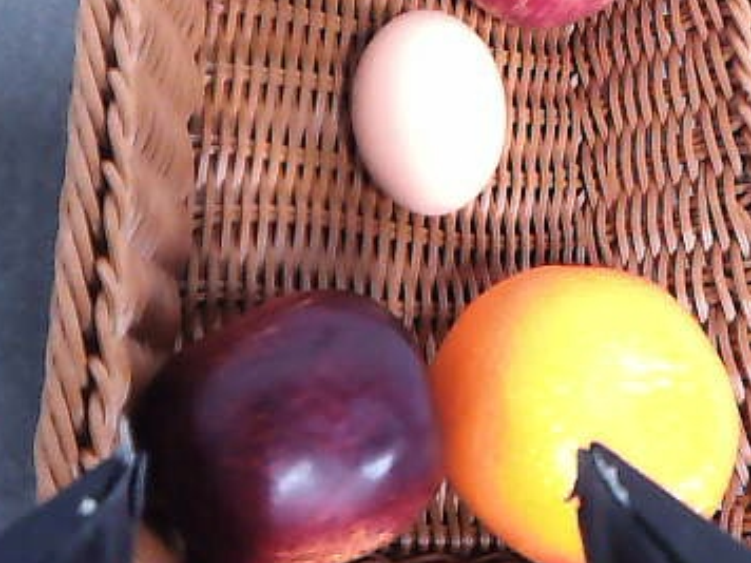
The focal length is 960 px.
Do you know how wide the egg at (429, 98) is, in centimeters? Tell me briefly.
To fit around the egg at (429, 98), the fingers should spread 4.3 cm.
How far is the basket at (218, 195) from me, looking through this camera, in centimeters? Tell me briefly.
From the viewpoint of this photo, the basket at (218, 195) is 26.8 cm away.
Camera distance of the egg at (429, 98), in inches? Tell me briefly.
The egg at (429, 98) appears at a camera distance of 10.2 in.
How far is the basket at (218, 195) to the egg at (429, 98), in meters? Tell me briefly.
The egg at (429, 98) lies at a distance from the basket at (218, 195) of about 0.065 m.
